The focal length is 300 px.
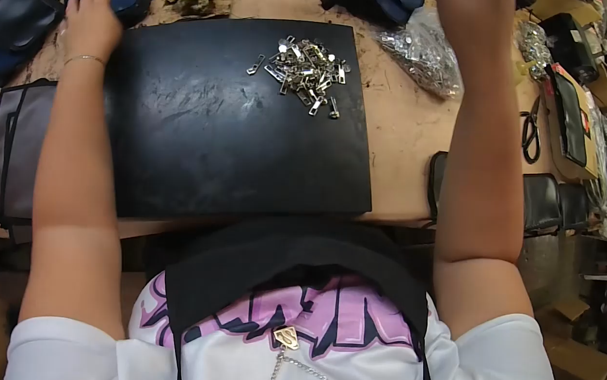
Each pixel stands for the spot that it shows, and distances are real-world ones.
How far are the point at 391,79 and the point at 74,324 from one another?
0.520 m

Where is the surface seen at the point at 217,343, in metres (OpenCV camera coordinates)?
(-0.057, 0.104, 0.178)

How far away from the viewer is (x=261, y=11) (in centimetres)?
42.2

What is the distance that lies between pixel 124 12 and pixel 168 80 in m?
0.166

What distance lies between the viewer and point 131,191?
34.7 centimetres

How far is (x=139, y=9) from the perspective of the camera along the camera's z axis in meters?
0.365

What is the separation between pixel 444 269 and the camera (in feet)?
0.985

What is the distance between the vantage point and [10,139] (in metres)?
0.294

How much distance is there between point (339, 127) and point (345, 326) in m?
0.275

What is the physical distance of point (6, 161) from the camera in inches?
11.34

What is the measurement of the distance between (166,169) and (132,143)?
0.208ft

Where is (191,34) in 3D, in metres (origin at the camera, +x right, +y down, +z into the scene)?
(-0.160, -0.241, 0.387)

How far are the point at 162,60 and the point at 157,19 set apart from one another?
9.5 cm

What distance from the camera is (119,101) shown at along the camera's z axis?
0.353 metres

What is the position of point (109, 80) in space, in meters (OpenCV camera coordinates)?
(-0.279, -0.173, 0.353)

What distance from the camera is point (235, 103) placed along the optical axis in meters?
0.383

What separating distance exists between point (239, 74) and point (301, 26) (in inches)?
5.49

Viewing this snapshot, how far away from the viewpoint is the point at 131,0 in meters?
0.353
